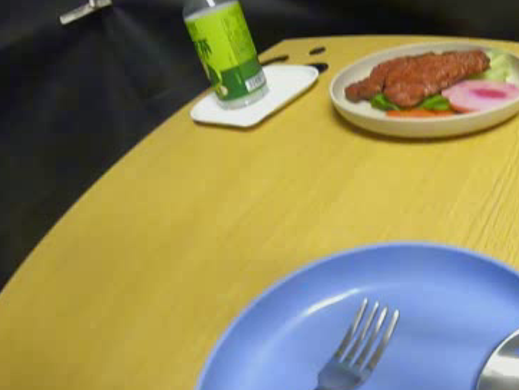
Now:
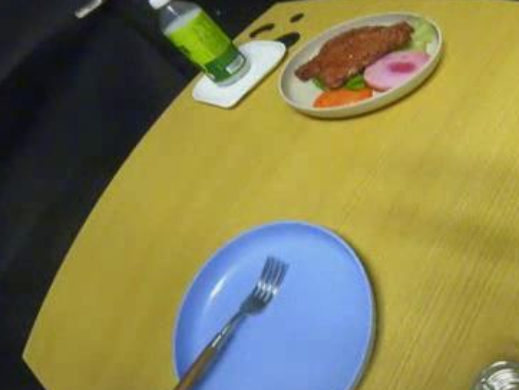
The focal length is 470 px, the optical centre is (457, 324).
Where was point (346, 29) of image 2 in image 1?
[398, 55]
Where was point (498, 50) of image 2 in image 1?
out of view
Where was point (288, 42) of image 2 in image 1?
[319, 67]
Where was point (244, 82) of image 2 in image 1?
[265, 103]
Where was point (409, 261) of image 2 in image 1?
out of view
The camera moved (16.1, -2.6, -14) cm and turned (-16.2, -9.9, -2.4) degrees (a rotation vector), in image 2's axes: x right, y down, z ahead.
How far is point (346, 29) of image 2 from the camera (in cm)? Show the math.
Same point in image 1: (398, 55)
Lens distortion: too large to triangulate
Estimated depth ≈ 47.0 cm
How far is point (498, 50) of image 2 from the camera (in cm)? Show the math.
Same point in image 1: out of view, so can't triangulate
Estimated depth ≈ 43.8 cm
